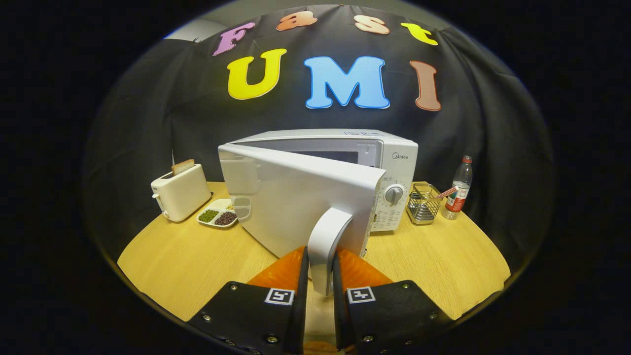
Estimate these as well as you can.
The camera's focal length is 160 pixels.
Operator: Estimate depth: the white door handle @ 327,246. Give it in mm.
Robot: approx. 111 mm
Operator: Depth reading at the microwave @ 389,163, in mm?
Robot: approx. 260 mm
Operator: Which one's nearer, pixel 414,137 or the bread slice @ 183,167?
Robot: the bread slice @ 183,167
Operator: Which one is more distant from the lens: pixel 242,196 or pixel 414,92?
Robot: pixel 414,92
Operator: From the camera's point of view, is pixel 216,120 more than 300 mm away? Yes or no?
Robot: yes
